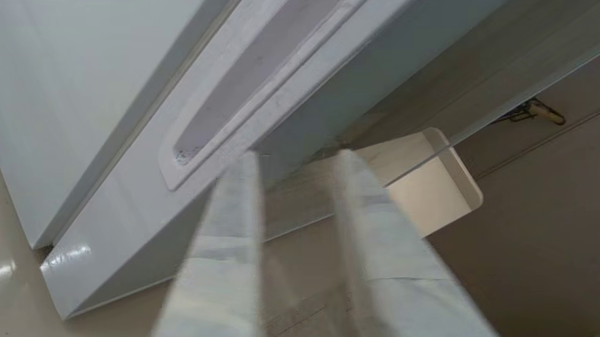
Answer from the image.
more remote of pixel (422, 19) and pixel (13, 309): Pixel (13, 309)
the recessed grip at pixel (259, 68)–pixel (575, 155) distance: 80.6 inches
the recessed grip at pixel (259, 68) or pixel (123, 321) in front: The recessed grip at pixel (259, 68)
